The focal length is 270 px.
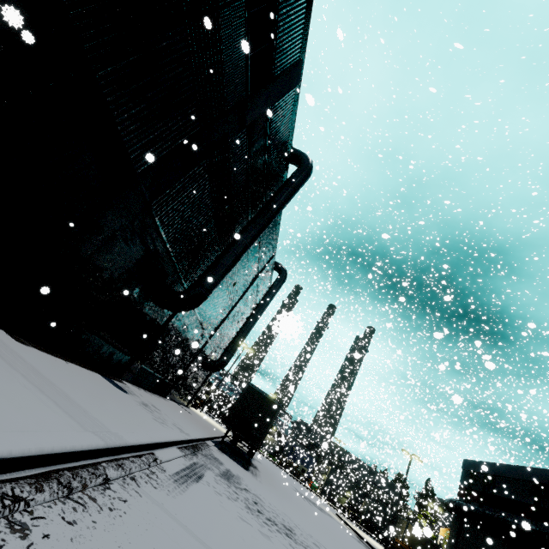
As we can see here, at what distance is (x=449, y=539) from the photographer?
80.1 ft

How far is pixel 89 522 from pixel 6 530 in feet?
3.17

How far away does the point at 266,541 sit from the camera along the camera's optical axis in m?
6.41

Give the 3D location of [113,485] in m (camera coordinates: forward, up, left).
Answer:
(4.05, -3.10, 2.37)

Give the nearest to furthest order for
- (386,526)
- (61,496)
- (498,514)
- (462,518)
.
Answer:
(61,496) → (498,514) → (462,518) → (386,526)

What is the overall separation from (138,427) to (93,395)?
1.34 metres

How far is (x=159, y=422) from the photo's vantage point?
30.9ft

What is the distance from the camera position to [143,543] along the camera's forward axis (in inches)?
128

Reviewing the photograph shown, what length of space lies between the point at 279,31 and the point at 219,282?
10.2 m

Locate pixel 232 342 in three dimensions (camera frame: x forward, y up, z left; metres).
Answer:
(24.66, -6.13, 3.74)

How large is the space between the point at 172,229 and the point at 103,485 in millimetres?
8605

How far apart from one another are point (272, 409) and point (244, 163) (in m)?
14.5

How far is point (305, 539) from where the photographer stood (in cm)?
947

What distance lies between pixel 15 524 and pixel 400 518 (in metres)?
48.4

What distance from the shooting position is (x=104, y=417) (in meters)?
5.64

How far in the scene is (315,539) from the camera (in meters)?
10.6

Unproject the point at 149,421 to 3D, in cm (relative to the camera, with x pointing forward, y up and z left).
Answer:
(835, -448, 380)

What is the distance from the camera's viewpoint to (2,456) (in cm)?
248

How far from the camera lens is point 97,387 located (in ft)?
25.7

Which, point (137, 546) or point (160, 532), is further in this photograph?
point (160, 532)

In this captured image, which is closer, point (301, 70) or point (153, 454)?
point (153, 454)

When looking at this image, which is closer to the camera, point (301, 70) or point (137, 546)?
point (137, 546)

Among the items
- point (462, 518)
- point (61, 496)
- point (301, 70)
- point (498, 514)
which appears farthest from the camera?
point (462, 518)
